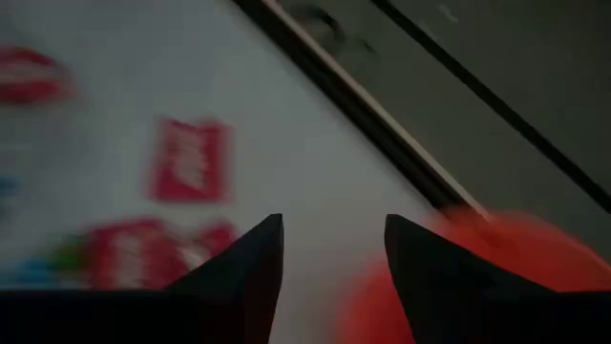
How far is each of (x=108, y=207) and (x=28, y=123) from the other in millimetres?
130

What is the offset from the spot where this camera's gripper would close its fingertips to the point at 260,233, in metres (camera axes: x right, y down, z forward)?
(-0.024, -0.002, -0.021)

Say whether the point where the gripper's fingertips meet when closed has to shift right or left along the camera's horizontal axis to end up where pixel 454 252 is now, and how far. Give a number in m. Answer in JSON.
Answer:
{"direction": "right", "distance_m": 0.025}

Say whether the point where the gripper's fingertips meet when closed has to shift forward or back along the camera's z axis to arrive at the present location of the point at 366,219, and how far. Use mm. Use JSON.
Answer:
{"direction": "forward", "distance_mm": 199}

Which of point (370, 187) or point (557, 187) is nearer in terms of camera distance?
point (370, 187)

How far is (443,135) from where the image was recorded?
1324 mm

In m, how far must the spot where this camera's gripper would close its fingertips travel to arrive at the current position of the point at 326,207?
0.20

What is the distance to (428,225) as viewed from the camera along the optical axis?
0.31 meters

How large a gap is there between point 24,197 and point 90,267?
0.330 feet

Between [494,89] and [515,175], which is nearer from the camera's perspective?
[515,175]

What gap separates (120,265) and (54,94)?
0.20m

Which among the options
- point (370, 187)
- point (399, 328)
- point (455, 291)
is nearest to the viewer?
point (455, 291)

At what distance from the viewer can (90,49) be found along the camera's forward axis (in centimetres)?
35.1

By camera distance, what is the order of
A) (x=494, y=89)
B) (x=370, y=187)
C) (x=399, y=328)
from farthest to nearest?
(x=494, y=89) > (x=370, y=187) > (x=399, y=328)

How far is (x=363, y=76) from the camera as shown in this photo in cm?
139.3

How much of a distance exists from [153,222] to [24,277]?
0.11 metres

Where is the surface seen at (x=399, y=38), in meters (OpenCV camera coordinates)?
(0.439, -0.650, 1.487)

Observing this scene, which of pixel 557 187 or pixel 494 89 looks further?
pixel 494 89

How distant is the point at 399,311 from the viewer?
0.28 m

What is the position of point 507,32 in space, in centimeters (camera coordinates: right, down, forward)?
(101.1, -72.1, 156.1)

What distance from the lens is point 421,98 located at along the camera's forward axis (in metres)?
1.38

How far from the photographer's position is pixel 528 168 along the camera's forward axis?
130.1 centimetres

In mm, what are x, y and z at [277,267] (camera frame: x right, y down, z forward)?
(-9, 27, 91)

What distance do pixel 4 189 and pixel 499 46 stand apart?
1861 millimetres

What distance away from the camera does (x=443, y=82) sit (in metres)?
1.42

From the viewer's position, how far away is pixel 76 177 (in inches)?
11.75

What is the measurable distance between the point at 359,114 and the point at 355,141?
1.22 inches
